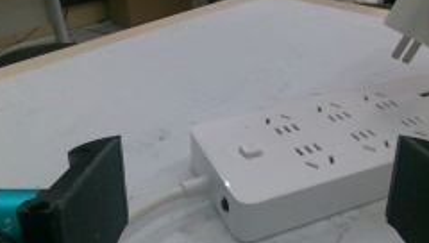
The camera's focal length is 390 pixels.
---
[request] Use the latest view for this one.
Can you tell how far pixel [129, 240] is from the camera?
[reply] 213 millimeters
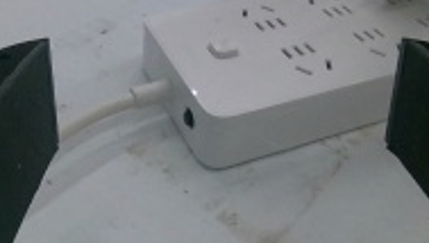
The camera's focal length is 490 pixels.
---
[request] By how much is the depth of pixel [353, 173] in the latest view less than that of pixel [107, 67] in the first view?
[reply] 210 millimeters
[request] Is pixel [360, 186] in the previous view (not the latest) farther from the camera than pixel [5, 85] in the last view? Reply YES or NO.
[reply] YES
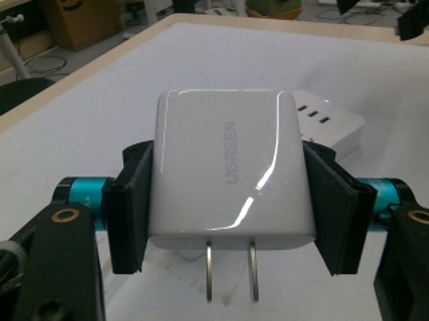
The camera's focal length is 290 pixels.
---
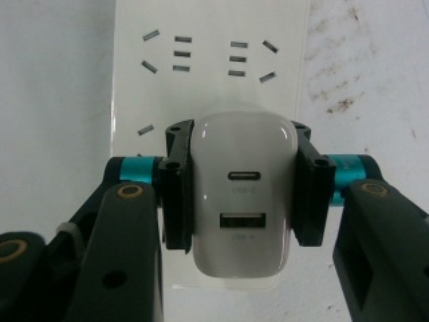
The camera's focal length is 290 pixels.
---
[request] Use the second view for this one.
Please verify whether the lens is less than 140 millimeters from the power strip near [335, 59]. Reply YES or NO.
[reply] NO
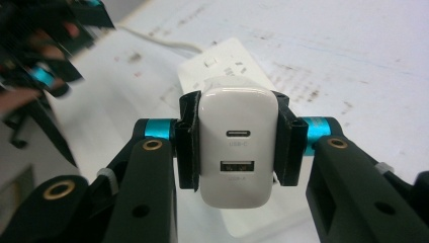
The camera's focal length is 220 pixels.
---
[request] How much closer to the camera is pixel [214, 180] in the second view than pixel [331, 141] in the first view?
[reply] 35 millimeters
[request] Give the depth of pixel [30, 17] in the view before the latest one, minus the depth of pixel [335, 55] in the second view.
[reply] -80 millimeters
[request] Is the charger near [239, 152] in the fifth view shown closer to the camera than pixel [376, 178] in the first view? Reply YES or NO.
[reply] YES
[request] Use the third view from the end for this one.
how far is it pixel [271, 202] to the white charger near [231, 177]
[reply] 12 millimeters
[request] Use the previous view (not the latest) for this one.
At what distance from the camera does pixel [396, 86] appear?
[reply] 167 millimeters
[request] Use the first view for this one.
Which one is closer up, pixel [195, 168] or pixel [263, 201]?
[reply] pixel [263, 201]
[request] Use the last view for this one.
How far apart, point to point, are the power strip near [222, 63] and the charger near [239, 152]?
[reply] 180 millimeters
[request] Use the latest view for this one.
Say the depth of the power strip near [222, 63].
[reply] 256 millimeters
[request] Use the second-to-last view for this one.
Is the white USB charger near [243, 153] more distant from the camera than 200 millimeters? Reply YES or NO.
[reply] NO
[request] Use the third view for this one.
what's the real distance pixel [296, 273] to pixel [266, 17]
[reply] 2221 millimeters
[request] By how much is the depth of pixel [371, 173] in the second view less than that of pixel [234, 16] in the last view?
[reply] 145 millimeters
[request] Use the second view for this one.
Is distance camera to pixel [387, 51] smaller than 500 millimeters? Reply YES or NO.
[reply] YES
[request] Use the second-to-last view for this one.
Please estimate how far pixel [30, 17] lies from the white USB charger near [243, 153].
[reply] 143 millimeters
